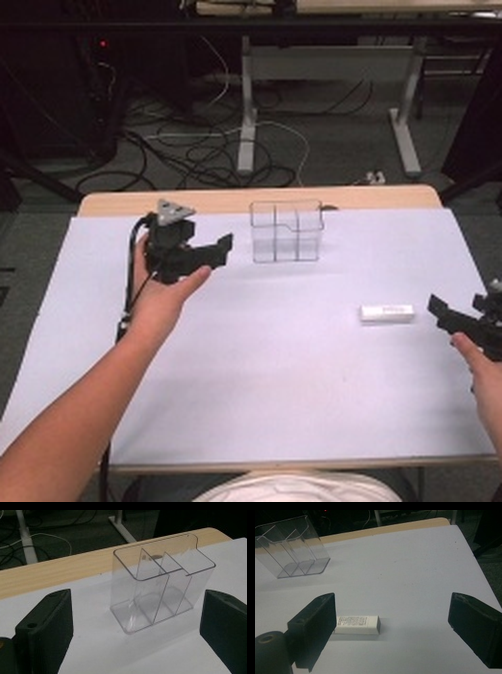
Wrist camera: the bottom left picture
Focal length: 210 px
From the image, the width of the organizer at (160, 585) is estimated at 5.7 in.
